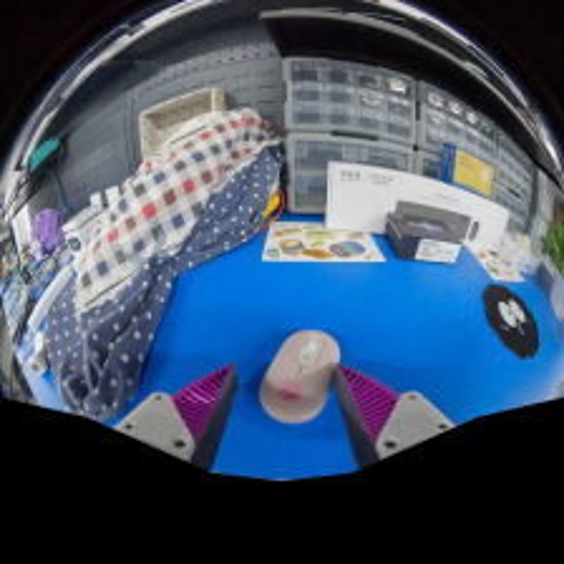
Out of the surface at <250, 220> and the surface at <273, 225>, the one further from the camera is the surface at <273, 225>.
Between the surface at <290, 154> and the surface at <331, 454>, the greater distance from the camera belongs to the surface at <290, 154>.
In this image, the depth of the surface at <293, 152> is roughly 40 centimetres.
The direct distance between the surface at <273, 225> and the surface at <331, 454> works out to 43 centimetres.
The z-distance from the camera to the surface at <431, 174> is 38 centimetres.
